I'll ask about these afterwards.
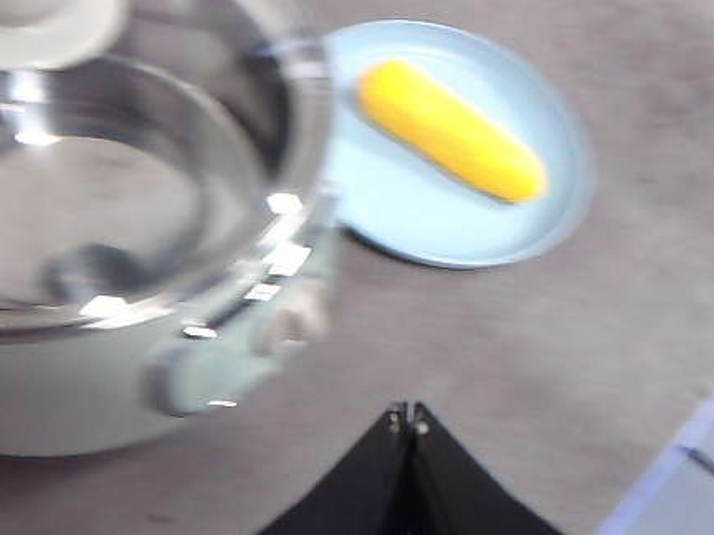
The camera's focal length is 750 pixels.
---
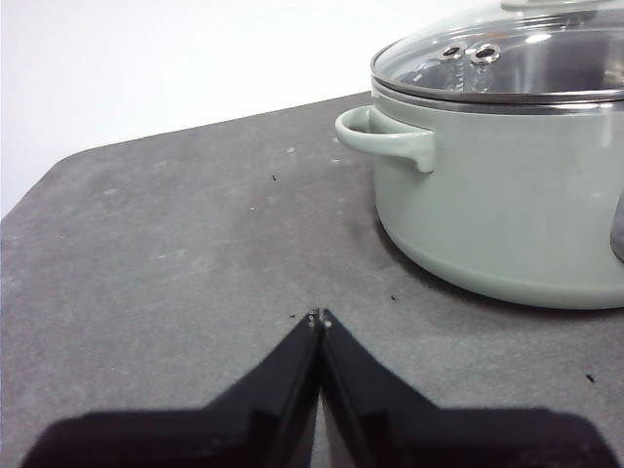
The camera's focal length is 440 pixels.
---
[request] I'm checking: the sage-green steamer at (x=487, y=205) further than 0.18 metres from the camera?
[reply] Yes
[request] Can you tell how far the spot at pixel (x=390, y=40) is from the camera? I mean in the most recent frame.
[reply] Its depth is about 0.742 metres.
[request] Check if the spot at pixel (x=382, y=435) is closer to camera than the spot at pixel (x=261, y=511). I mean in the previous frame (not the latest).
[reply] Yes
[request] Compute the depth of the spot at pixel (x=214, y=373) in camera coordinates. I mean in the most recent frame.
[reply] I'd estimate 0.280 metres.
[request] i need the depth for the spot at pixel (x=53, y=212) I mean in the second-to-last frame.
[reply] I'd say 0.390 metres.
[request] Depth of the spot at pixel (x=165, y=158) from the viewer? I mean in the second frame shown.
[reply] That's 0.641 metres.
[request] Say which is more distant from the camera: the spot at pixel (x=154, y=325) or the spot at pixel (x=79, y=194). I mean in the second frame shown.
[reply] The spot at pixel (x=79, y=194) is the more distant one.
